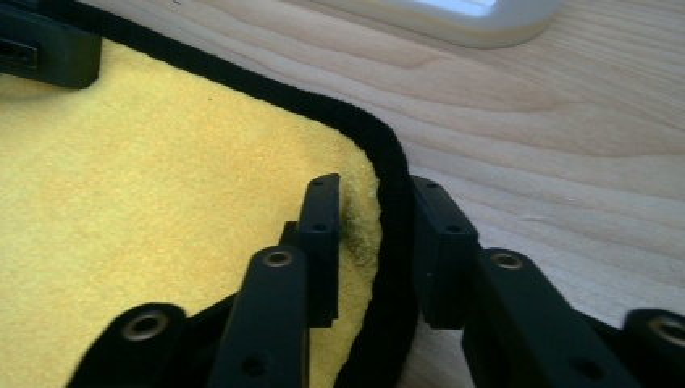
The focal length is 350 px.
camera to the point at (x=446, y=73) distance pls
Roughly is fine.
About 14 centimetres

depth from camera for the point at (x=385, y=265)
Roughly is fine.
About 9 centimetres

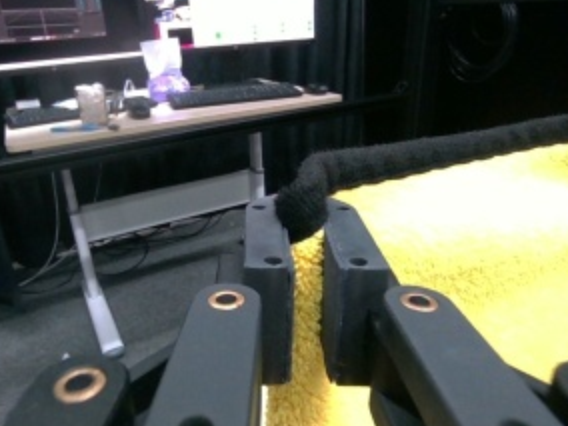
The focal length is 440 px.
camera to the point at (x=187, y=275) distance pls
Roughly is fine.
About 179 centimetres

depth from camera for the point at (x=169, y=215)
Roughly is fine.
About 171 centimetres

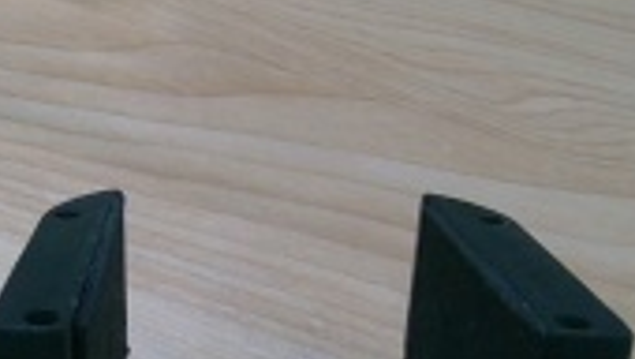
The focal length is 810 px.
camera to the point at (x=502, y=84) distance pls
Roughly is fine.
About 23 centimetres

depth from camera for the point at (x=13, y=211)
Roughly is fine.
About 17 centimetres

